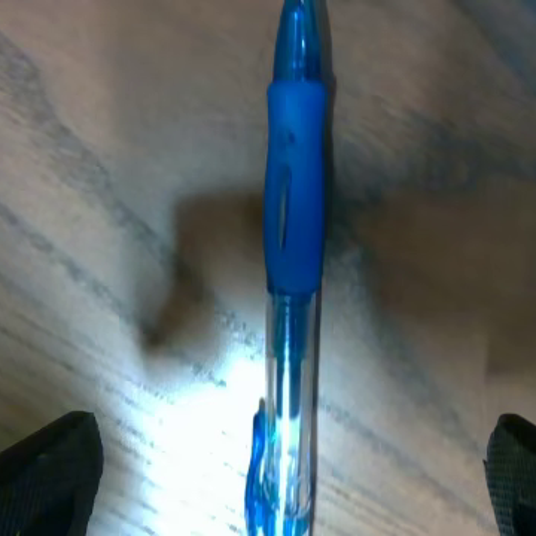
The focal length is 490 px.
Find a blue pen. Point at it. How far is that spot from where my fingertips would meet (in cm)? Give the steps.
Where the fingertips would meet: pixel (284, 440), depth ≈ 9.5 cm
Blue pen: pixel (280, 486), depth ≈ 11.3 cm
Ahead = object depth - fingertip depth = 11.3 - 9.5 = 1.8 cm
Right of the fingertips ≈ -0.1 cm
Down from the fingertips ≈ 1.7 cm
Straight-line distance = sqrt(ahead^2 + right^2 + down^2) = sqrt(1.8^2 + (-0.1)^2 + 1.7^2) = 2.5 cm
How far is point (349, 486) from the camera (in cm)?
12.1
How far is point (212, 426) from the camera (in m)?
0.118
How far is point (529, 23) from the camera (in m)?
0.089
